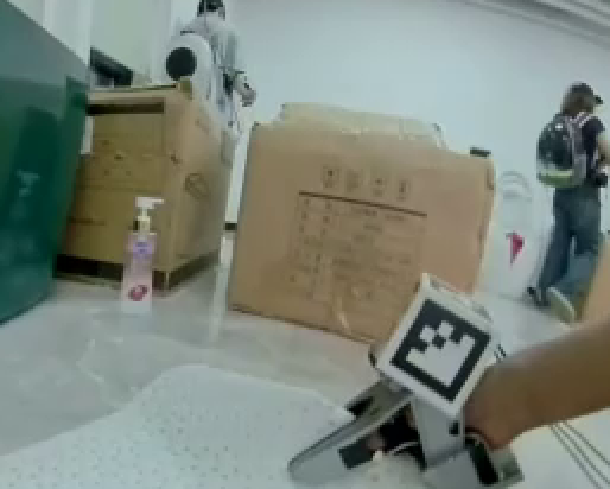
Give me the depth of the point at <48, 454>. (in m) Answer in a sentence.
The distance between the lens and the point at <48, 454> is 0.237 m.
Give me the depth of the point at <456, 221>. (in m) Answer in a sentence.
The distance between the lens and the point at <456, 221> is 0.837 m.
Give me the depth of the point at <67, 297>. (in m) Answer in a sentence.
The distance between the lens and the point at <67, 297> is 0.697 m.
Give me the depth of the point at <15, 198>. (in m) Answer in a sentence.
The distance between the lens and the point at <15, 198> is 0.453 m.
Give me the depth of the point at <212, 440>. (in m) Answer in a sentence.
The distance between the lens and the point at <212, 440> is 0.352 m.
